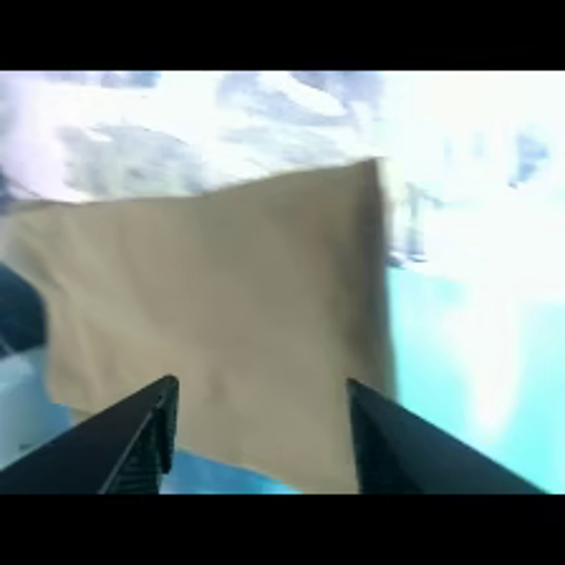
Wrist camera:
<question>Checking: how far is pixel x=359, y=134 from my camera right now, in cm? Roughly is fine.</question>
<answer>26</answer>
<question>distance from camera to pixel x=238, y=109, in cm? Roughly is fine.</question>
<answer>30</answer>
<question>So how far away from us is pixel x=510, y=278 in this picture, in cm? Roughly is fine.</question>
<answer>24</answer>
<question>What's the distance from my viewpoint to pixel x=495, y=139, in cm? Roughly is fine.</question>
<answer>23</answer>
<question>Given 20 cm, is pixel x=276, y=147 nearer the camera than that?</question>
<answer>nope</answer>
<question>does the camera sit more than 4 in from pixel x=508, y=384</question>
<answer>yep</answer>
